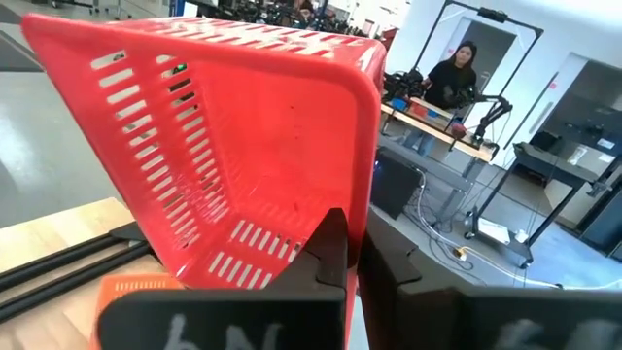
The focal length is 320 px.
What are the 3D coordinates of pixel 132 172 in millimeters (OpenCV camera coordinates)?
(-83, -1, 145)

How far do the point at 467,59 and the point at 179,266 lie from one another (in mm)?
3374

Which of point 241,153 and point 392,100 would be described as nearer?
point 241,153

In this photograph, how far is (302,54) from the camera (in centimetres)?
7.1

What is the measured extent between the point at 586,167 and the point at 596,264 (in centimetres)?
141.9

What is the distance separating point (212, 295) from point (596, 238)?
16.540ft

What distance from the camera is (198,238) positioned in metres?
0.192

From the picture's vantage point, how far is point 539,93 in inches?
155.15

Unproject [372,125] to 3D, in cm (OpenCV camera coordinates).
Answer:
(1.4, -1.1, 7.2)

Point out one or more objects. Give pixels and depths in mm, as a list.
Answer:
- person [455, 72]: 2988 mm
- red basket [233, 146]: 192 mm

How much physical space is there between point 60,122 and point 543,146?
4071 millimetres

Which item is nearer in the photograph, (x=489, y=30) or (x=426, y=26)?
(x=489, y=30)

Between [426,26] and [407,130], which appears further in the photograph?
[426,26]

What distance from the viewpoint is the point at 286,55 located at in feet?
0.238

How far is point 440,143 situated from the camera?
9.664 ft

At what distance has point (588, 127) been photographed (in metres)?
2.490

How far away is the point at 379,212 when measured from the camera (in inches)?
108.40

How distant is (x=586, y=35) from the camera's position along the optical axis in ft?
12.005
